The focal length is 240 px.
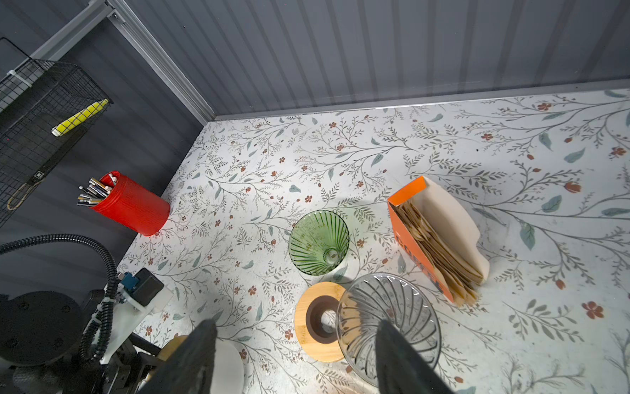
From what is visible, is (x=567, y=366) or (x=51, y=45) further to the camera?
(x=51, y=45)

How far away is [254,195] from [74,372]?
1.288 ft

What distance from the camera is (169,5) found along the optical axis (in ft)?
1.814

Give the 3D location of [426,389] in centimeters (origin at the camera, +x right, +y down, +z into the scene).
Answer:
(2.8, 4.7, 6.5)

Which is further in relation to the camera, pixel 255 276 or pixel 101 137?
pixel 101 137

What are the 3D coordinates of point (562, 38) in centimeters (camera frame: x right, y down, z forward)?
(37.8, -22.9, 40.1)

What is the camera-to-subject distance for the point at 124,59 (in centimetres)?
61.5

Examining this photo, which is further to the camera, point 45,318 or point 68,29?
point 68,29

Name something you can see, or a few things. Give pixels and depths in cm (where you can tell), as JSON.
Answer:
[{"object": "orange box", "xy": [420, 254], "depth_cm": 31.1}, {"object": "green glass dripper", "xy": [319, 242]}, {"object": "grey glass dripper", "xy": [394, 319]}]

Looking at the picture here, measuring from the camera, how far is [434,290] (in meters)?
0.348

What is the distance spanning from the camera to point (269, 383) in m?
0.356

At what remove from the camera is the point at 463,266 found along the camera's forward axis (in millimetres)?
303

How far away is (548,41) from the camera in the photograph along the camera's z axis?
0.410 metres

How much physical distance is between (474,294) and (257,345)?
0.324 m

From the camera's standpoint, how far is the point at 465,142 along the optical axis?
441 millimetres

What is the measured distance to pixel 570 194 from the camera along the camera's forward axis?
1.151ft

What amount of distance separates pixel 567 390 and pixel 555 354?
30mm

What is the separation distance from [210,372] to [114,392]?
0.856 feet
